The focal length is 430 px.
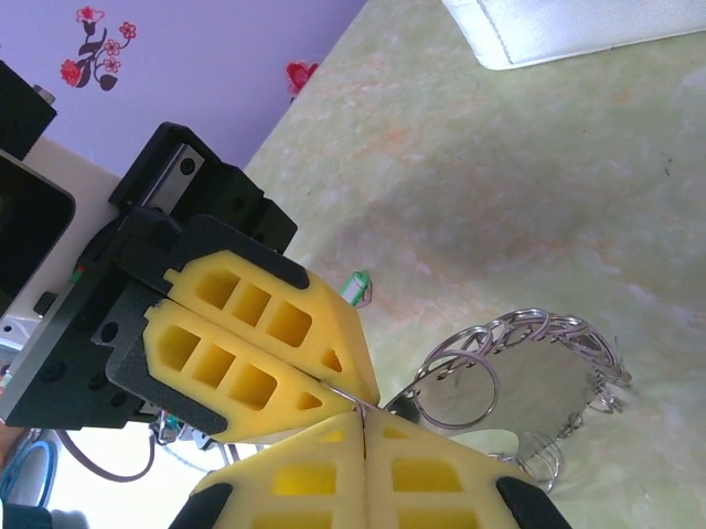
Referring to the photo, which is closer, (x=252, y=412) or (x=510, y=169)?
(x=252, y=412)

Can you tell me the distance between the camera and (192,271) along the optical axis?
0.120m

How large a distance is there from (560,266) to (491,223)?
6.6 centimetres

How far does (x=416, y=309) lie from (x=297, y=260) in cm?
17.3

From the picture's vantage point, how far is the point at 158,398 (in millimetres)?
112

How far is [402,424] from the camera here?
83 millimetres

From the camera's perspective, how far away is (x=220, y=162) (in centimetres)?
15.9

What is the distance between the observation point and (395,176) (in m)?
0.421

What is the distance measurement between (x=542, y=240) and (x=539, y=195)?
0.123 ft

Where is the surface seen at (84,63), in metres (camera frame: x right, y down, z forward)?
(-0.362, -0.269, 0.565)

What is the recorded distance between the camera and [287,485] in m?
0.072

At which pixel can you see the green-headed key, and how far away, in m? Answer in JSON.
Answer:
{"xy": [354, 289], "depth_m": 0.386}

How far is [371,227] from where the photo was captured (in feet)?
1.358

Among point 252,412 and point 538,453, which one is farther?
point 538,453

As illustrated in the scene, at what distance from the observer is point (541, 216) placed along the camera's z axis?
305mm

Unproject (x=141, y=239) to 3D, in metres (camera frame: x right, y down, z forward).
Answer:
(-0.063, -0.007, 0.125)

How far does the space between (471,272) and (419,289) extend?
4.5 centimetres

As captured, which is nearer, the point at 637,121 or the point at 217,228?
the point at 217,228
